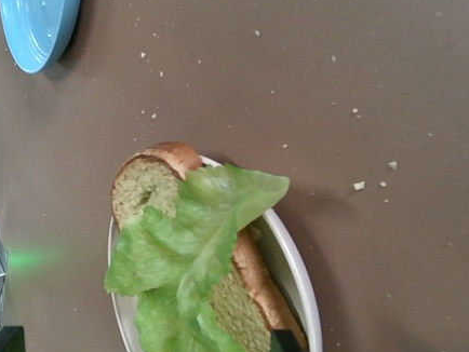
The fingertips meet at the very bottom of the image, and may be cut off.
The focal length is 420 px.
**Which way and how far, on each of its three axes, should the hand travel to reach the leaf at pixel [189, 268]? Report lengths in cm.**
The fingertips need to go 1.7 cm to the right, 0.8 cm up and 6.6 cm forward.

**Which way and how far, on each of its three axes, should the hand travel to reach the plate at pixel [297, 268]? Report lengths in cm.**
The fingertips need to go 6.7 cm to the right, 1.8 cm up and 3.4 cm forward.

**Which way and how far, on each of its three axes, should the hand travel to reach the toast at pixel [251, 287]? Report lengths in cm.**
The fingertips need to go 4.9 cm to the right, 0.1 cm up and 5.4 cm forward.

